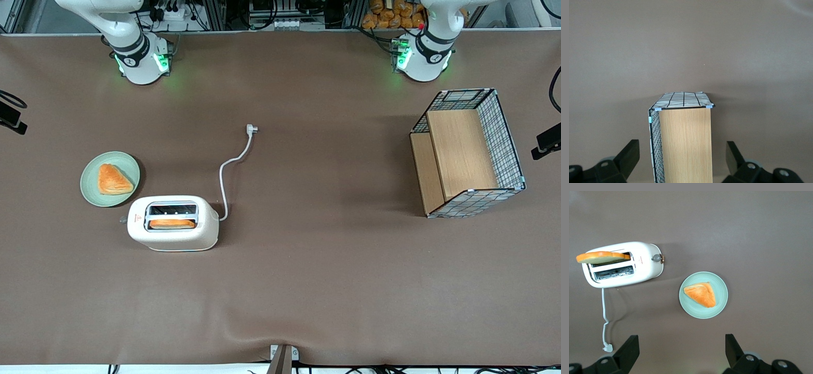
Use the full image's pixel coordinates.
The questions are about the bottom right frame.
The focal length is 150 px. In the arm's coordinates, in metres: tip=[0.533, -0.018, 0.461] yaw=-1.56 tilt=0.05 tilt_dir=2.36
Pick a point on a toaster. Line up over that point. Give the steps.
Toaster: pixel (647, 265)
Where the gripper would land: (694, 277)
Offset right in the picture ~ -0.142 m
Offset up in the picture ~ 0.058 m
Picture right, in the arm's axes = (cos(yaw), sin(yaw)) = (cos(-1.56), sin(-1.56)) = (0.011, -1.000)
Picture up, in the arm's axes = (-sin(yaw), cos(yaw)) = (1.000, 0.011)
Move = offset right * picture right + offset up * picture up = -0.142 * (0.011, -1.000) + 0.058 * (1.000, 0.011) = (0.056, 0.143) m
Goal = tip + move = (0.533, -0.018) + (0.056, 0.143) = (0.589, 0.125) m
Length of the move = sqrt(0.056**2 + 0.143**2) = 0.154 m
Already lined up (within 0.02 m)? 0.154 >= 0.02, so no
